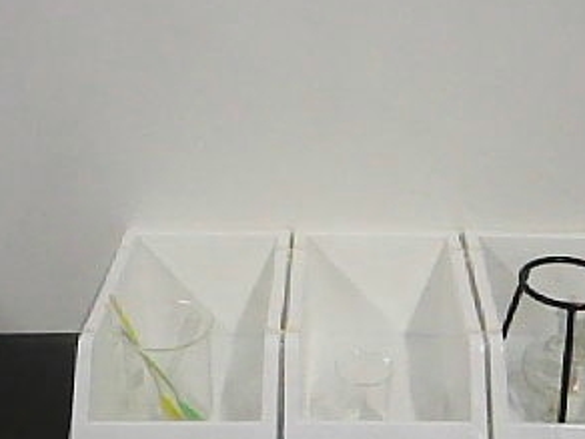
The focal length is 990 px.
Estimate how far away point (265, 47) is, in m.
0.853
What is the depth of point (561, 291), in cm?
92.2
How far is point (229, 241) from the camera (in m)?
0.917
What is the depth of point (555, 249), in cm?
91.0
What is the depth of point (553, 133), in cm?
87.7
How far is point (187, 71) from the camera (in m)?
0.858
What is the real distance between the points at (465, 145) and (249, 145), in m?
0.194
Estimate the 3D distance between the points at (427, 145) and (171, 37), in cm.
24.5
